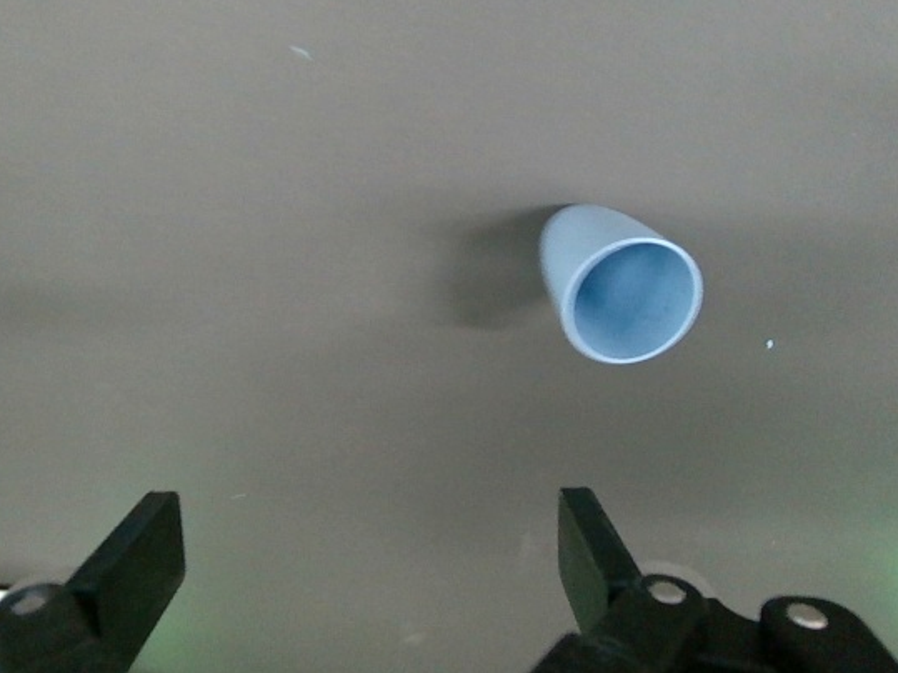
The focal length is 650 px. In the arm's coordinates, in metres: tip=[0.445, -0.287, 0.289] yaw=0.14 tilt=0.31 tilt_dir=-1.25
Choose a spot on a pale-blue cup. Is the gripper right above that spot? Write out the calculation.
Pale-blue cup: pixel (595, 295)
Going straight down, the gripper lands at: (370, 214)
Offset right in the picture ≈ 0.151 m
Offset up in the picture ≈ -0.058 m
Picture right, in the arm's axes = (cos(yaw), sin(yaw)) = (cos(0.14), sin(0.14)) = (0.990, 0.140)
Picture up, in the arm's axes = (-sin(yaw), cos(yaw)) = (-0.140, 0.990)
Move = offset right · picture right + offset up · picture up = 0.151 · (0.990, 0.140) + (-0.058) · (-0.140, 0.990) = (0.158, -0.036) m
New position = tip + move = (0.445, -0.287) + (0.158, -0.036) = (0.603, -0.323) m
Length of the move = √(0.158² + (-0.036)²) = 0.162 m
Lined up (within 0.02 m)? 0.162 ≥ 0.02, so no
